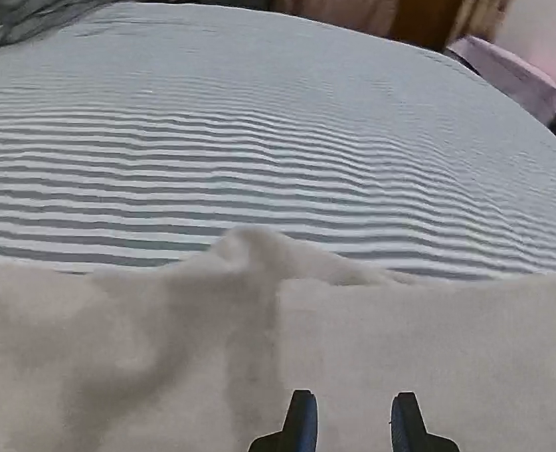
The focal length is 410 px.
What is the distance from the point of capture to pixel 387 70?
0.908 meters

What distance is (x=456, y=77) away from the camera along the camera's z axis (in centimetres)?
111.6

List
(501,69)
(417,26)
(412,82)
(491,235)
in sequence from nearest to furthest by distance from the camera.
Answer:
(491,235), (412,82), (501,69), (417,26)

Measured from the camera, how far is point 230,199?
0.346 meters

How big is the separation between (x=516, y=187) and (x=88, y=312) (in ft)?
1.826

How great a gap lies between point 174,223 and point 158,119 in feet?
0.660

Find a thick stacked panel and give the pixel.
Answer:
(449,352)

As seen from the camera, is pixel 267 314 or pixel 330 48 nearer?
pixel 267 314

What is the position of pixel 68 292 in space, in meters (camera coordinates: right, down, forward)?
(-0.131, 0.035, 0.228)

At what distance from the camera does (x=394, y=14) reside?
10.653 ft

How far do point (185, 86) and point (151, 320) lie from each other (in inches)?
16.71

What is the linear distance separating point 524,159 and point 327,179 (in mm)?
472

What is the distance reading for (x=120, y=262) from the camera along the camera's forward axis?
0.876ft

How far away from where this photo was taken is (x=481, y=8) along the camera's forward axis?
3.080 m

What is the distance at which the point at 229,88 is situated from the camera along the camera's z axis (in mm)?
574

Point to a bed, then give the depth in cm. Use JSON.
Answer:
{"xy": [230, 146], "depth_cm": 42.3}

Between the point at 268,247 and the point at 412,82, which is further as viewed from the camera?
the point at 412,82

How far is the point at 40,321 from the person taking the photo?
0.209 m

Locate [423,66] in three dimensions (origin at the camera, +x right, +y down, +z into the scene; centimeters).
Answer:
(40.7, -48.9, 110.4)
